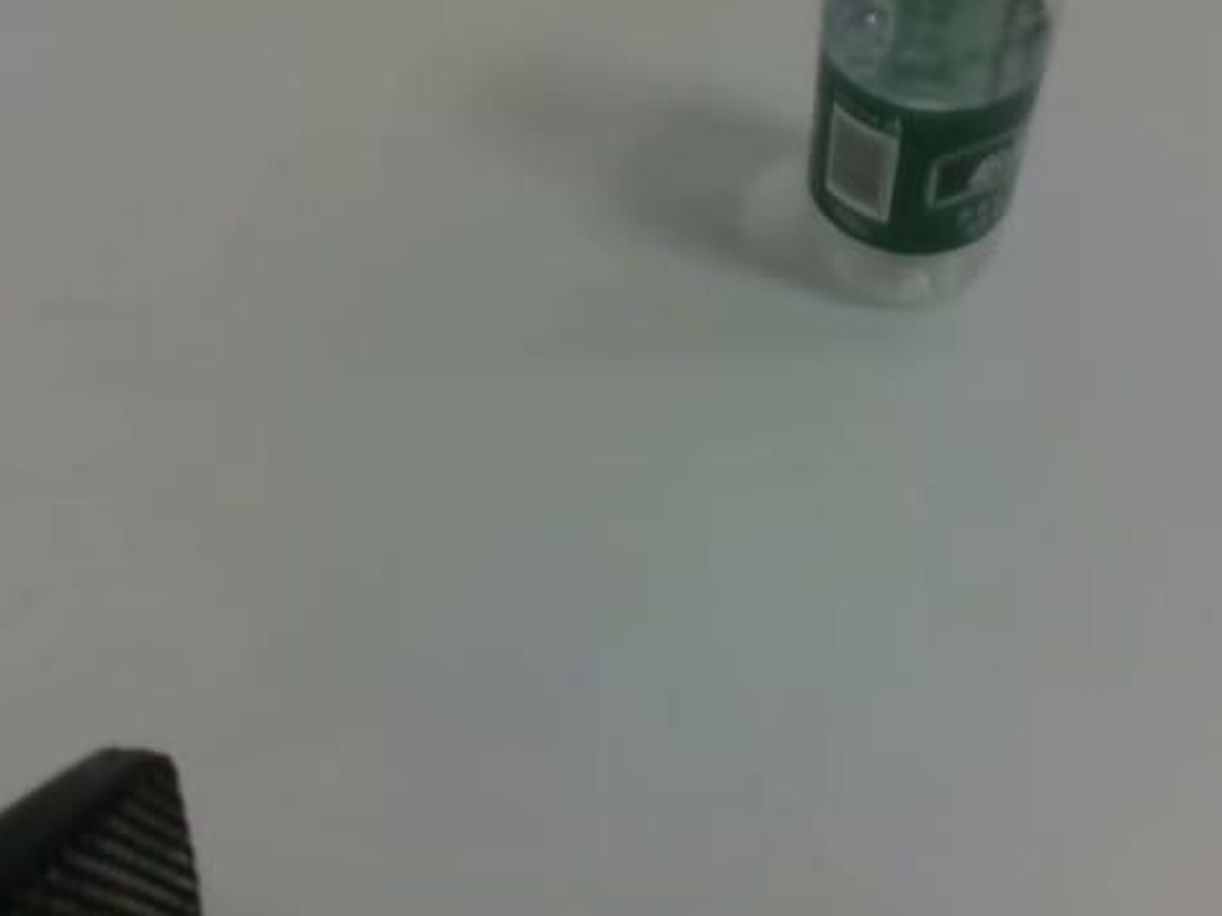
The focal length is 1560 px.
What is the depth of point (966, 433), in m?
0.380
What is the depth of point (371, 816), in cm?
31.9
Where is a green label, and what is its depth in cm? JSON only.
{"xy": [935, 32], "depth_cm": 33.1}
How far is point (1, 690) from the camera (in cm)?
33.3
